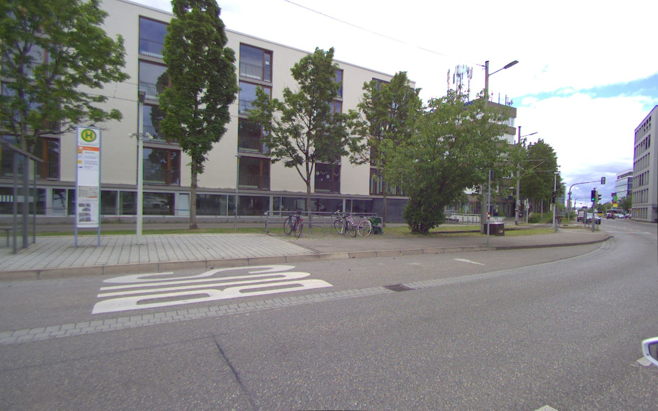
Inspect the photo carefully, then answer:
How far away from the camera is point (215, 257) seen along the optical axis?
315 inches

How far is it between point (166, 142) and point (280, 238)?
15.4 meters

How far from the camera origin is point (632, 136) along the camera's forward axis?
7854 centimetres

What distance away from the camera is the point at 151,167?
24.8 meters

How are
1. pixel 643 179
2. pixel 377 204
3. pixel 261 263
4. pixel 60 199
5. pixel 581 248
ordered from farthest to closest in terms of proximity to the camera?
pixel 643 179 → pixel 377 204 → pixel 60 199 → pixel 581 248 → pixel 261 263

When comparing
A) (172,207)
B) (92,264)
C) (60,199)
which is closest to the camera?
(92,264)

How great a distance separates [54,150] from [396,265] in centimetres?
2430

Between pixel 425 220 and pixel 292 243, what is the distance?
26.4 feet

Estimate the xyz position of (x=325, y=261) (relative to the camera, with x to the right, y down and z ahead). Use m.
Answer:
(-0.16, 1.35, 8.93)

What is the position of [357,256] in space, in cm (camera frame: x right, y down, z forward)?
(74, 134, 970)

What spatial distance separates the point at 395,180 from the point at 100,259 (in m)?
10.8

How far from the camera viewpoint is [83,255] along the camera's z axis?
7.51m

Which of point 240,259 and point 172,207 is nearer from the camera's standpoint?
point 240,259

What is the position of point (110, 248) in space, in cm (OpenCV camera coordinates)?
(-552, 98, 843)

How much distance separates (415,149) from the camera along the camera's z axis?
47.1 ft

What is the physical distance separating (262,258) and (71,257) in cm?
407

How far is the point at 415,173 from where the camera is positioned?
13.9 m

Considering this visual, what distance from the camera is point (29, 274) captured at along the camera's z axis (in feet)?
20.5

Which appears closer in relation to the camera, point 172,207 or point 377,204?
point 172,207

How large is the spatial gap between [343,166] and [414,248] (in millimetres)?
19350

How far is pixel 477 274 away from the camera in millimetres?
8213

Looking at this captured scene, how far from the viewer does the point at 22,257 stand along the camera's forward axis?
7.10 metres
